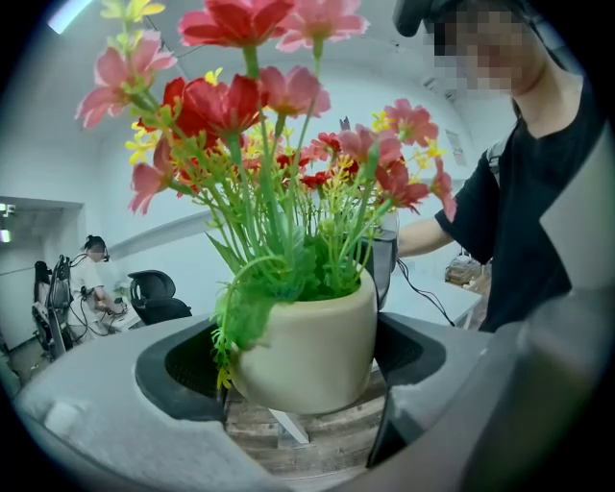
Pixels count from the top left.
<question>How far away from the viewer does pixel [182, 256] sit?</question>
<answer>Depth: 3.9 ft.</answer>
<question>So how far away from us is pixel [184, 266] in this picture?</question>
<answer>Approximately 3.9 ft.</answer>
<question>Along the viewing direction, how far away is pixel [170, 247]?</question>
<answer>Close to 3.8 ft.</answer>
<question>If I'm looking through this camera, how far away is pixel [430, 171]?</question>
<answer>Looks like 4.2 ft.</answer>
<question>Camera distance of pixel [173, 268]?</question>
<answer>Maybe 3.9 ft.</answer>
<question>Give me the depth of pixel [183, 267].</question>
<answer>Depth: 3.9 ft.</answer>
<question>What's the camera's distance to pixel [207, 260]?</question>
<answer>Approximately 4.0 ft.</answer>
